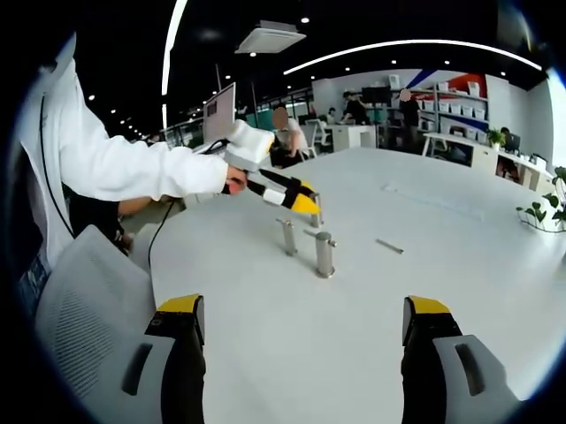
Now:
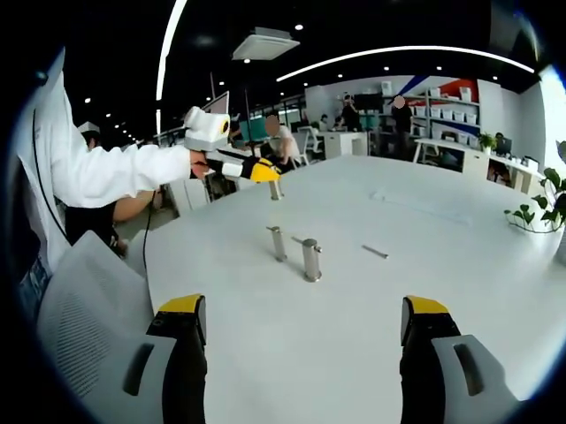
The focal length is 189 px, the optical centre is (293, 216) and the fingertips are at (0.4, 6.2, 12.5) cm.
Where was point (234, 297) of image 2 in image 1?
[242, 293]
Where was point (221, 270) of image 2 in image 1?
[228, 265]
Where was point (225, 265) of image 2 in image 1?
[233, 260]
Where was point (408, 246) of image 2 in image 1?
[421, 241]
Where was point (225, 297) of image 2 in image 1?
[232, 293]
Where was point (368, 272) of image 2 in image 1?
[382, 268]
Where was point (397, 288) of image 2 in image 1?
[409, 284]
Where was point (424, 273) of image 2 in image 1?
[437, 269]
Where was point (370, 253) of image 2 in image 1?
[385, 248]
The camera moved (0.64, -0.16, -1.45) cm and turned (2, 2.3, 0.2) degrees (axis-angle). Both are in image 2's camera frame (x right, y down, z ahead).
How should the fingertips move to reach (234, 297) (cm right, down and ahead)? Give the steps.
Match in image 1: (242, 293)
Lens distortion: small
Without the rotation = (242, 293) rotated by (-2, -2.3, -0.2) degrees = (233, 302)
Disparity in y = 302 - 297 = 5 px, too small to triangulate
Depth ≈ 25.0 cm
Right of the camera ≈ -8.6 cm
Down from the camera ≈ 11.9 cm
From the fingertips = (right, down, depth) - fingertips = (-8.6, 11.9, 25.0) - (0.4, 6.2, 12.5) = (-9.0, 5.7, 12.5) cm
Is that point where the fingertips would close? no
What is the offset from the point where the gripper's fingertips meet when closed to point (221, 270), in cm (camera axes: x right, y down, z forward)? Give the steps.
Match in image 1: (228, 265)
Lens distortion: small
Without the rotation = (228, 265) rotated by (-2, -2.3, -0.2) degrees = (219, 273)
Disparity in y = 273 - 270 = 3 px, too small to triangulate
Depth ≈ 30.6 cm
Right of the camera ≈ -12.7 cm
Down from the camera ≈ 9.6 cm
From the fingertips = (right, down, depth) - fingertips = (-12.7, 9.6, 30.6) - (0.4, 6.2, 12.5) = (-13.1, 3.4, 18.1) cm
Is that point where the fingertips would close? no
